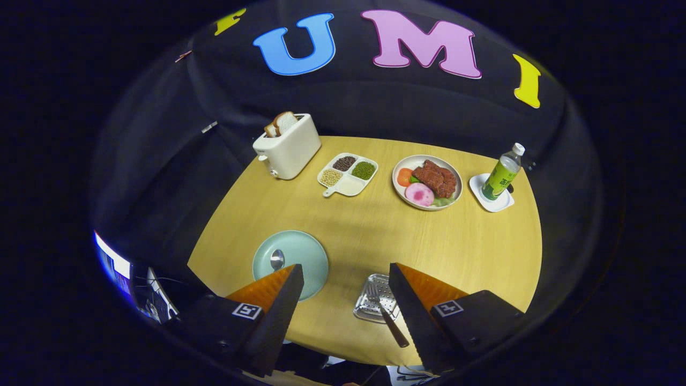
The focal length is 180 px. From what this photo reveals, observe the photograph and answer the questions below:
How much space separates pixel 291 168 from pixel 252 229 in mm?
254

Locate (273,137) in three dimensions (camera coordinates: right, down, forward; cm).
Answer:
(-24.0, -23.2, 49.9)

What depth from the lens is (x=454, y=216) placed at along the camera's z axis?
385 millimetres

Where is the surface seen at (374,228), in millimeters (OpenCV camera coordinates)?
(64, 78, 410)

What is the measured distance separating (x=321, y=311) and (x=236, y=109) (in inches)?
43.65

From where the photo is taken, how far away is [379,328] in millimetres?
260

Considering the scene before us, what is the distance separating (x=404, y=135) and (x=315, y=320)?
74.3 cm

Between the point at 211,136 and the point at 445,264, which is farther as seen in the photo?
the point at 211,136

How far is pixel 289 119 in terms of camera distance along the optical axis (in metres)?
0.498

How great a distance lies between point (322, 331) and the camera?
273 millimetres

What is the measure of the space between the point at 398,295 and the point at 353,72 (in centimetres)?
66.5

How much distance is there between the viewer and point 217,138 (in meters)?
0.793

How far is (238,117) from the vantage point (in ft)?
2.491

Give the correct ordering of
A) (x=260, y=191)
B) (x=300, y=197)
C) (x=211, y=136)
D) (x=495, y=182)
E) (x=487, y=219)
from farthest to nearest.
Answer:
(x=211, y=136)
(x=260, y=191)
(x=300, y=197)
(x=487, y=219)
(x=495, y=182)

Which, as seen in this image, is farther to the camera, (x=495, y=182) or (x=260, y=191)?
(x=260, y=191)

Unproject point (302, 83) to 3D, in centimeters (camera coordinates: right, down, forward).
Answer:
(-17.7, -52.3, 52.3)

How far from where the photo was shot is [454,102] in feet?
1.379

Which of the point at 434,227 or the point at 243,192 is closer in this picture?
the point at 434,227

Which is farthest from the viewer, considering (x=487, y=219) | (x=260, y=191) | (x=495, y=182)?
(x=260, y=191)

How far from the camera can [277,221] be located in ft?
1.542

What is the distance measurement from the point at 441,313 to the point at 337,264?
33.2 cm

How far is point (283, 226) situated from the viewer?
45.7 centimetres

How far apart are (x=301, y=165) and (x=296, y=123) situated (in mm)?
171
